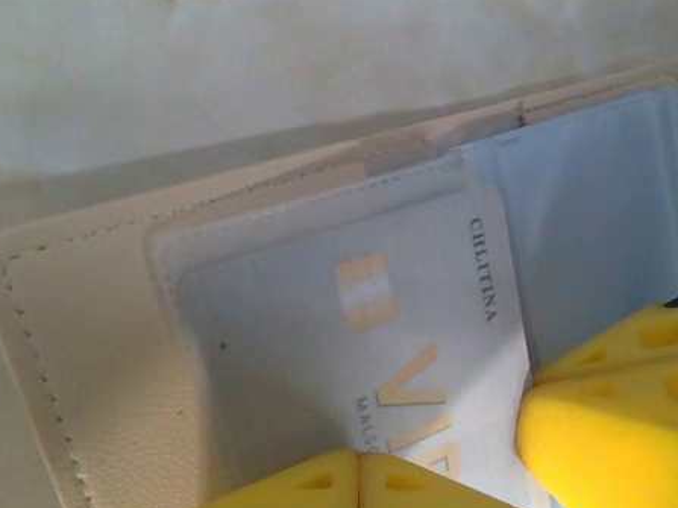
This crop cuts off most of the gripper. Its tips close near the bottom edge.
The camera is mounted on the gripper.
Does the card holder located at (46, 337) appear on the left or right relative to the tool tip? Left.
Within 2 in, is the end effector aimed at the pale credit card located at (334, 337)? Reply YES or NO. YES.
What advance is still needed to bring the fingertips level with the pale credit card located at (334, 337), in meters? 0.012 m.
